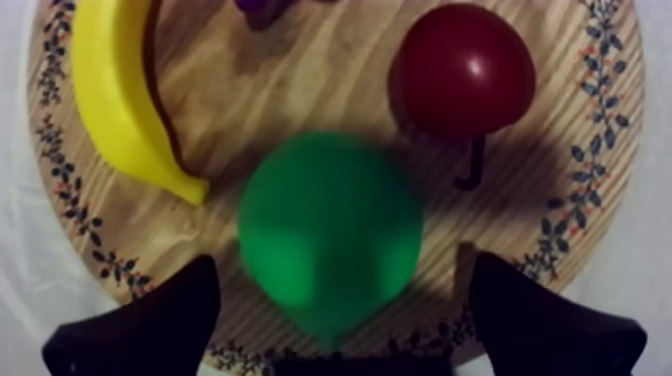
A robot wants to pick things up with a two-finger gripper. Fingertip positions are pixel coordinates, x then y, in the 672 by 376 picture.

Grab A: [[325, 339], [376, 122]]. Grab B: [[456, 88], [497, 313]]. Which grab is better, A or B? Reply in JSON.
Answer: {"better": "A", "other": "misses"}

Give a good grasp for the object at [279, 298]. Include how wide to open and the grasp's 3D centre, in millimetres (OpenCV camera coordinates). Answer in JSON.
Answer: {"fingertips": [[230, 171], [439, 270]], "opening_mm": 88, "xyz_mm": [-1, 11, 142]}

